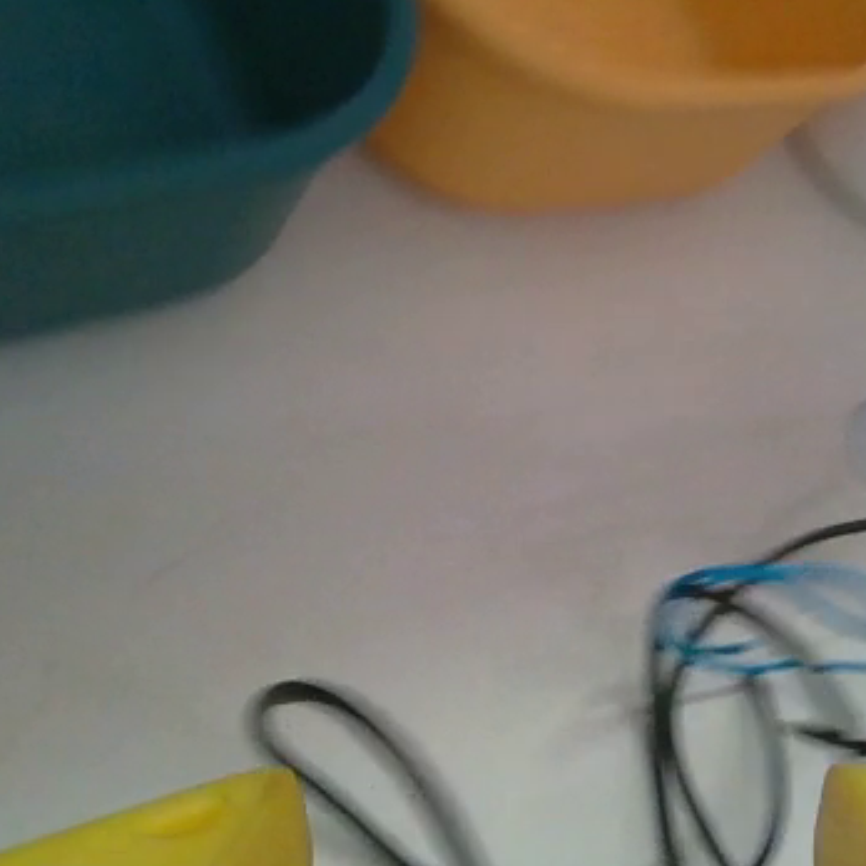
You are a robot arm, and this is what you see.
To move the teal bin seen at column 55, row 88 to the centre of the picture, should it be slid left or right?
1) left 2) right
2
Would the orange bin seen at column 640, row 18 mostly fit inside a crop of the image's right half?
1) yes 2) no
1
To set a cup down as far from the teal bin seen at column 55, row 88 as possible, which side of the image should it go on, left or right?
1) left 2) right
2
